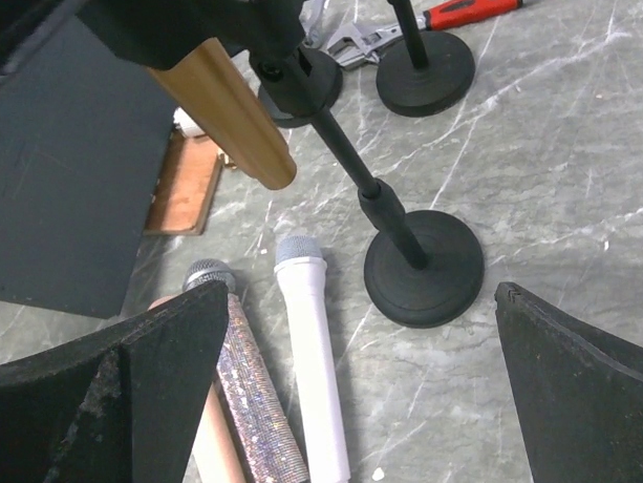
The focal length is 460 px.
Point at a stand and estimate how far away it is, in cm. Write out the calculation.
Position in the image: (428, 65)
Opposite edges: (390, 48), (471, 53)
Size in pixels = √((471 - 390)² + (53 - 48)²) = 81 px
True size ≈ 9.4 cm
Distance from the camera = focal length × true size / size in pixels = 460 × 9.4 / 81 = 53.4 cm
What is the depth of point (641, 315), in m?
0.349
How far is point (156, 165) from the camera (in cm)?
53.7
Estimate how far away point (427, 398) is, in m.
0.374
